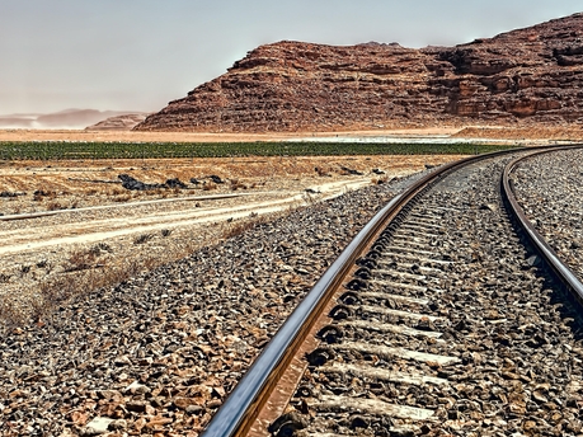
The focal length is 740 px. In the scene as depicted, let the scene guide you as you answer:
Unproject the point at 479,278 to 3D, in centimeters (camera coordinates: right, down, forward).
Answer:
(199, 66, 778)

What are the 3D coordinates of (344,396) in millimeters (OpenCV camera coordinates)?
(343, 1077, 4675)

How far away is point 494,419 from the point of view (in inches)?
168

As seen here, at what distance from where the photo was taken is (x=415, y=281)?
768 cm

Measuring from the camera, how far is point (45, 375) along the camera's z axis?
5.85 metres

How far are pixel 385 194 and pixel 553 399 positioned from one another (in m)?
12.5

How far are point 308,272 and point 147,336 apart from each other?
96.6 inches

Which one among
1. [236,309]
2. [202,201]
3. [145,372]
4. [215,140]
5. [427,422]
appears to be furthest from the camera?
[215,140]

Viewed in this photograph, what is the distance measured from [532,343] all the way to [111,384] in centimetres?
292

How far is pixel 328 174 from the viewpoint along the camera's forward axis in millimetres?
33272

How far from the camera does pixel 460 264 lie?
8.56 m

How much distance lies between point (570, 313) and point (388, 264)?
262 cm

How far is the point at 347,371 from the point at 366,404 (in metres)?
0.56

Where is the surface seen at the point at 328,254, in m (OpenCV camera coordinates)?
(0.48, 0.45, 9.47)

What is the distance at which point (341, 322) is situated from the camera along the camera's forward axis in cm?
609

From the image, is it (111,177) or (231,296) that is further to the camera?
(111,177)

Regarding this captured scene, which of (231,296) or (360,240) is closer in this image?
(231,296)

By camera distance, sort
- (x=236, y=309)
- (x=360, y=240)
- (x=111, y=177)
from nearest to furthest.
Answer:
(x=236, y=309)
(x=360, y=240)
(x=111, y=177)

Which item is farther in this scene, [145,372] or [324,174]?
[324,174]

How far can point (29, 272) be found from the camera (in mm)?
13375

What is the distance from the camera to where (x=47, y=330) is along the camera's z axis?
7665 mm

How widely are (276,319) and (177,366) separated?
4.16 ft

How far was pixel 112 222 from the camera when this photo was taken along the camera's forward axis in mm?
19030
